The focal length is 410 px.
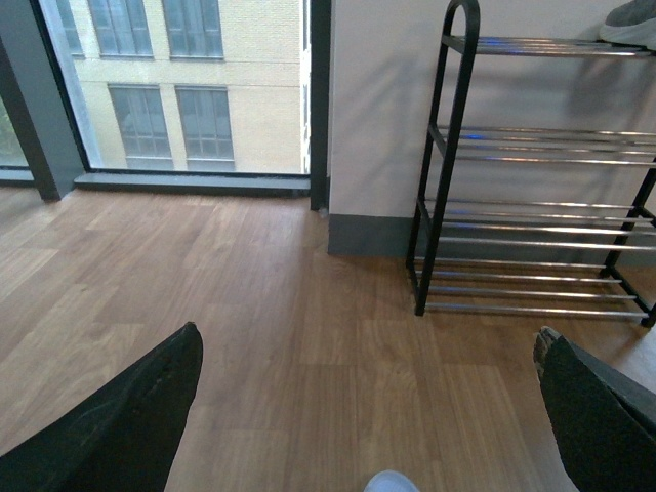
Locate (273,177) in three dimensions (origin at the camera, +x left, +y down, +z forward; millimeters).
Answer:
(197, -267, 1483)

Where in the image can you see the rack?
(533,164)

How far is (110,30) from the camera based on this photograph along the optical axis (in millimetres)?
1294

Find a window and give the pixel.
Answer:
(174, 82)

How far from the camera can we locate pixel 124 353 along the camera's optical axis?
0.75 m

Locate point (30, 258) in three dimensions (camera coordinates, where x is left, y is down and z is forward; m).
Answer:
(0.751, 0.018, 1.024)

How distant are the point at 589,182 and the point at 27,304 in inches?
50.21

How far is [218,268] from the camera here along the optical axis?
100.5 cm

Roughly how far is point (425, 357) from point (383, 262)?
33.0 centimetres

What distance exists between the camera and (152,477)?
0.08 meters

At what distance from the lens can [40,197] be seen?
4.513 ft

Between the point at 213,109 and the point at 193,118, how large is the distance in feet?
0.27

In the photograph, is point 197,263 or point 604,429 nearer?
point 604,429

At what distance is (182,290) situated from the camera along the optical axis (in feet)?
3.02

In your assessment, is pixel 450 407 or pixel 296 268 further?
pixel 296 268

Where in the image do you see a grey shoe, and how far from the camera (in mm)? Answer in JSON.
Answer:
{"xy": [630, 23], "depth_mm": 647}

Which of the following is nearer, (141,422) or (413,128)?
(141,422)

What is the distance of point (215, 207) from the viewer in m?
1.32

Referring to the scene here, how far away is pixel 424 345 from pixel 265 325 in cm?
31.4

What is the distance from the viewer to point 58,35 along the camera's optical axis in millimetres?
1299
